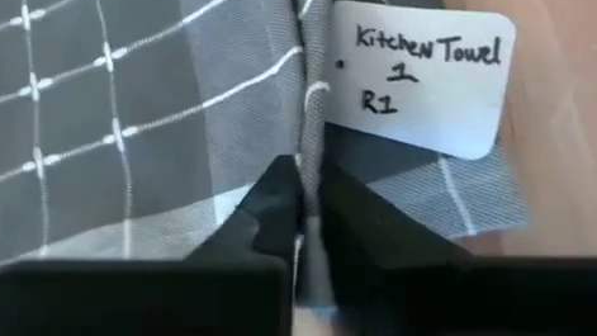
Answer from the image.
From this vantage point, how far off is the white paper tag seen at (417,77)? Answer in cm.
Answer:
11.0 cm
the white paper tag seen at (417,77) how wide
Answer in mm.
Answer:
46 mm
